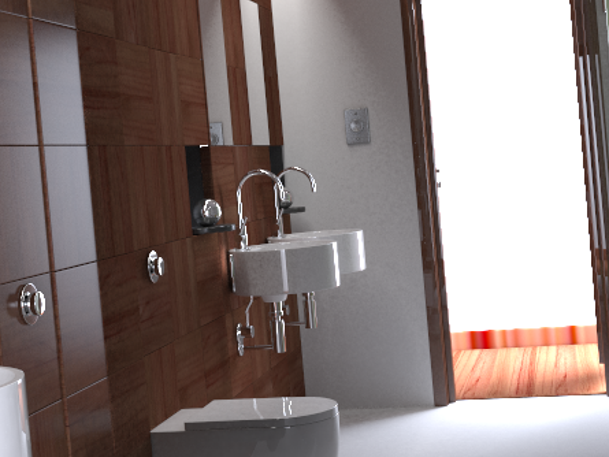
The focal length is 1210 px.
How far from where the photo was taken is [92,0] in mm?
3265

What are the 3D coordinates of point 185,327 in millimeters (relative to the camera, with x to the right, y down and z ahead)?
(-322, 267, 3274)

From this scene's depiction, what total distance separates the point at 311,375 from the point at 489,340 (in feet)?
1.55

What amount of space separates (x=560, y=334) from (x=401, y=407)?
0.45 m

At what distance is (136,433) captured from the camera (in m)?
3.32

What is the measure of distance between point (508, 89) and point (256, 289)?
2.74 ft

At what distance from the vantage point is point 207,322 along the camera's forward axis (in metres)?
3.26

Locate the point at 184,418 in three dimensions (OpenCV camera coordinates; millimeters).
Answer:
(-327, 512, 3292)

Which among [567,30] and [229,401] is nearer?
[567,30]

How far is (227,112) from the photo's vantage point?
10.5 feet

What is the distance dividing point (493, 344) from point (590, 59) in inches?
29.6

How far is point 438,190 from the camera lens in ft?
10.2

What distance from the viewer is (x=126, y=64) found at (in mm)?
3257

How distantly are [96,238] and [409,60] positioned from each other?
978 mm

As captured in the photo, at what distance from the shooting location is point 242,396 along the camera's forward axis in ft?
10.7

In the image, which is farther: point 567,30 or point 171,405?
point 171,405

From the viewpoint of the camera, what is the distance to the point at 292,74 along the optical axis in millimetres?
3167

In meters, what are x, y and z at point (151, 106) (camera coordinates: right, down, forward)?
(-0.41, -0.33, 3.25)

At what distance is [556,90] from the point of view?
9.96 feet

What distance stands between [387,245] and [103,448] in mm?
937
